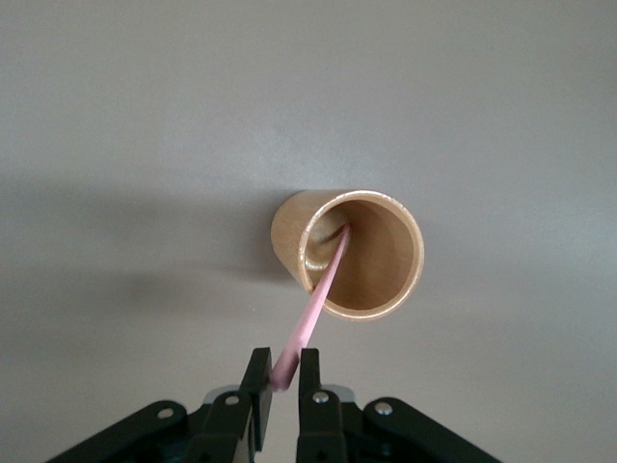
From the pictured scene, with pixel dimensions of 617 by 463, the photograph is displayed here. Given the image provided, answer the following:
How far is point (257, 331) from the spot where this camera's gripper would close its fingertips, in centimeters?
18.0

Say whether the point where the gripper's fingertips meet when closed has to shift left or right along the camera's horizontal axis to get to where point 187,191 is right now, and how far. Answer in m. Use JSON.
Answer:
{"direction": "left", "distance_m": 0.092}

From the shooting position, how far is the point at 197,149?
30.9 centimetres

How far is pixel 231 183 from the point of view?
31.8cm

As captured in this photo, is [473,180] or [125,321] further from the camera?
[473,180]

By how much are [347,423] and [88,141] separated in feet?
0.951

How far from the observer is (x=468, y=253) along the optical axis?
37.4 centimetres

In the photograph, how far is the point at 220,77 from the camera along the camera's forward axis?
306 mm

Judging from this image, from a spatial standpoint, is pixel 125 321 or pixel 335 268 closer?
pixel 335 268

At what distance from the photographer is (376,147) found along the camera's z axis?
13.41 inches

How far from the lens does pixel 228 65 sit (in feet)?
1.004

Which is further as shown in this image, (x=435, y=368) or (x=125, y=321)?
(x=435, y=368)

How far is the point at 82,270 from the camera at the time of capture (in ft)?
0.988

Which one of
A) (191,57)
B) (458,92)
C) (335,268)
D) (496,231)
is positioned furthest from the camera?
(496,231)

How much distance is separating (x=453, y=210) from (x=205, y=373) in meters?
0.278

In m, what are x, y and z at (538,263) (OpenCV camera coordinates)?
(0.241, 0.033, 0.393)

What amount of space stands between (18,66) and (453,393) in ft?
1.586

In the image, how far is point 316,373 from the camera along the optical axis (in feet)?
0.449

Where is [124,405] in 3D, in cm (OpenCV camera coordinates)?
(-16.1, 15.0, 32.1)

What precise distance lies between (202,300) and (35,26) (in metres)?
0.244

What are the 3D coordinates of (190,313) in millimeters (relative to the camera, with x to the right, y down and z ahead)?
(-105, 70, 323)

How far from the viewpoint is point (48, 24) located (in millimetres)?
277

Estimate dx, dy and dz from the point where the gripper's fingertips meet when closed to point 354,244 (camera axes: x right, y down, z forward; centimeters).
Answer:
(4.8, -5.0, 15.3)

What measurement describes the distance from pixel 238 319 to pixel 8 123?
235 mm

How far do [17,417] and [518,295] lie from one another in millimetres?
476

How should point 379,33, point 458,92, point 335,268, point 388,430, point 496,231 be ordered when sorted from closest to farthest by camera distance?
point 388,430 < point 335,268 < point 379,33 < point 458,92 < point 496,231

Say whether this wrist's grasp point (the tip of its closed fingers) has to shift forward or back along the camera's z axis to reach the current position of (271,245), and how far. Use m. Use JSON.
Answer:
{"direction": "forward", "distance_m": 0.167}
